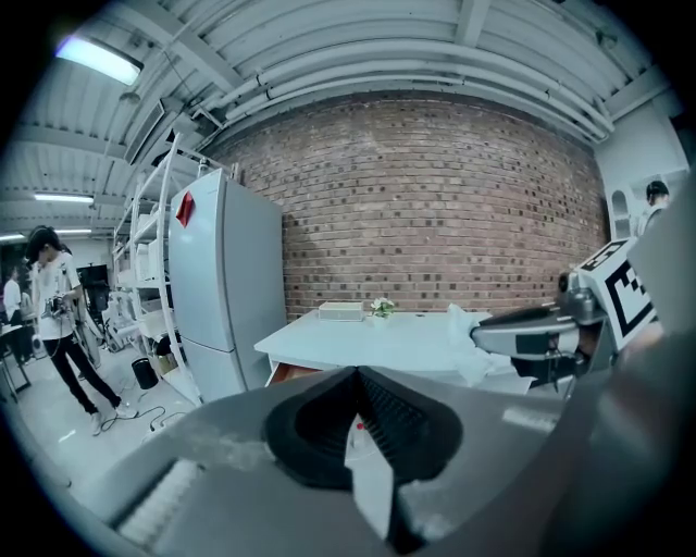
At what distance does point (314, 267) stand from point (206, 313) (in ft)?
2.318

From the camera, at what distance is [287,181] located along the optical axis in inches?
42.44

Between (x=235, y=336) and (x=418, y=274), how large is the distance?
106.9 cm

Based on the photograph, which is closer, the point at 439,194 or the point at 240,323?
the point at 240,323

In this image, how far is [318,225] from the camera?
1.076 m

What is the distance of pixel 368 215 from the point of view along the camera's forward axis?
100.2cm

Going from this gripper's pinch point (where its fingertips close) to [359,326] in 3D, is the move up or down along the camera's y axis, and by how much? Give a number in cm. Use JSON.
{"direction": "down", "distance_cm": 17.5}

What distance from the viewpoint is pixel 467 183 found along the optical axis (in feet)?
2.774

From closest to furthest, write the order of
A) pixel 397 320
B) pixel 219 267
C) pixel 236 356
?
1. pixel 219 267
2. pixel 236 356
3. pixel 397 320

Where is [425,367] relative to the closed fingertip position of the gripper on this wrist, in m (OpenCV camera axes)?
(0.228, 0.220, 0.355)

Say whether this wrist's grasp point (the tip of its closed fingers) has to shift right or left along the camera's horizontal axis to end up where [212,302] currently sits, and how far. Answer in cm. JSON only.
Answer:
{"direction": "left", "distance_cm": 62.6}

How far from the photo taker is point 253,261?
0.811 metres

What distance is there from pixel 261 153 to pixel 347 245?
3.769 feet

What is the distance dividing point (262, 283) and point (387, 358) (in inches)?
30.77

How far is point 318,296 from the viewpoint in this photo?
44.77 inches

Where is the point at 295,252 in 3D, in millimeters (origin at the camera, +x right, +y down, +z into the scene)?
(-409, -209, 1131)

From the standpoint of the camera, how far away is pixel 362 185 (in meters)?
0.981

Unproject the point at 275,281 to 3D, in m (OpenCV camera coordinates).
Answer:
(-0.500, -0.005, 1.012)

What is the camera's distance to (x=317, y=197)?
1052 millimetres

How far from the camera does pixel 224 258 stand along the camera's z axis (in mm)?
618

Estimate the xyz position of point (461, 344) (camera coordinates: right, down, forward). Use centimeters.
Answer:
(11.2, 6.4, 14.4)

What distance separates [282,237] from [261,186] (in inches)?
19.78

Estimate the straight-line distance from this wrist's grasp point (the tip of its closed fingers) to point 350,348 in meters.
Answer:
0.543

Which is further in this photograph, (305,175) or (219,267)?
(305,175)

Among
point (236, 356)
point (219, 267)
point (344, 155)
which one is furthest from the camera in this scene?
point (344, 155)

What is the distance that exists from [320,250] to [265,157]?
984mm

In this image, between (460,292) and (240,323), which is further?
(460,292)
